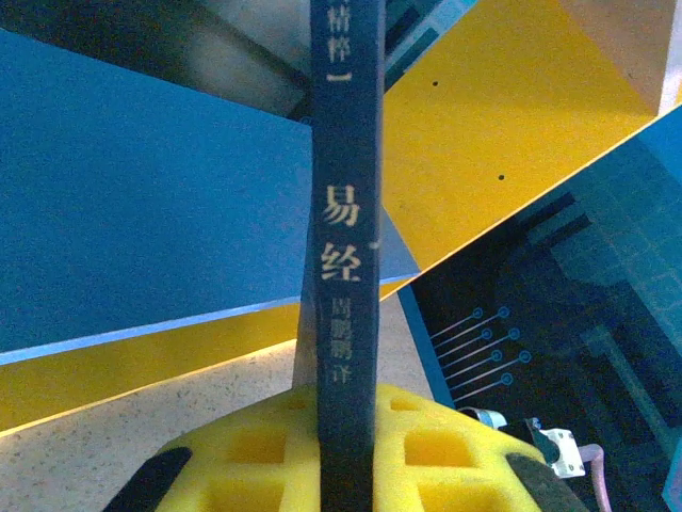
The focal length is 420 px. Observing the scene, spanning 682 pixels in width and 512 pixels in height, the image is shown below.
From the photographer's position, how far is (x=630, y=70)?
319 mm

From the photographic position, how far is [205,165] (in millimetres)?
302

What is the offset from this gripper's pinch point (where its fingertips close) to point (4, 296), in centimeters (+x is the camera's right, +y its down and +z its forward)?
(-14.0, -1.8, 7.6)

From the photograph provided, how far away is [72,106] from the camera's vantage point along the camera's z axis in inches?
9.65

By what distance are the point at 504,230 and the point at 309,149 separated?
38.9 cm

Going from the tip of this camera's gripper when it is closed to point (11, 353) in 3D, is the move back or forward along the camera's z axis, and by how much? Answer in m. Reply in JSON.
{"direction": "forward", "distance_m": 0.069}

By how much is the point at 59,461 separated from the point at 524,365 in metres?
0.560

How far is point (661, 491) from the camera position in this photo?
1.518 feet

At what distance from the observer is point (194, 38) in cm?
49.8

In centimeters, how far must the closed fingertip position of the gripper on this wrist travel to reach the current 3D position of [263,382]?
34.5

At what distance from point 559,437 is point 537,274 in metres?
0.468

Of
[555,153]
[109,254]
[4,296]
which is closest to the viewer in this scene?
[4,296]

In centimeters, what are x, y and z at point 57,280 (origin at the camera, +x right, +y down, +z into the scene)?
(-12.9, 1.1, 18.7)

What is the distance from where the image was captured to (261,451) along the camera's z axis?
7.0cm

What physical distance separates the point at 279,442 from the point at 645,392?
58.3 centimetres

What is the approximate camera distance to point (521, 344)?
2.002 feet

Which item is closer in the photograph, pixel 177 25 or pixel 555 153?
pixel 555 153

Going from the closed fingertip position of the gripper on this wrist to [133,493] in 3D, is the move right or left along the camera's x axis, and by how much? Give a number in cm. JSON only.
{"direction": "left", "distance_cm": 2.8}

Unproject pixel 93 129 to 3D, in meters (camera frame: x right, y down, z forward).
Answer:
(-0.149, -0.076, 0.247)

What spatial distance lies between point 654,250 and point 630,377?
6.41 inches

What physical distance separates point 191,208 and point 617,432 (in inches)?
21.78

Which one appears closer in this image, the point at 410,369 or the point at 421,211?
the point at 421,211

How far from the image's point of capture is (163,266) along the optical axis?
23.2cm

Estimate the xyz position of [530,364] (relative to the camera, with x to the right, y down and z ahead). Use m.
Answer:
(0.273, 0.157, 0.595)

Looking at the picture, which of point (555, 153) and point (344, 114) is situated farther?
point (555, 153)

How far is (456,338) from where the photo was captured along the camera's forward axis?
686 millimetres

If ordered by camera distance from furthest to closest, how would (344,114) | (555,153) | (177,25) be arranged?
(177,25) → (555,153) → (344,114)
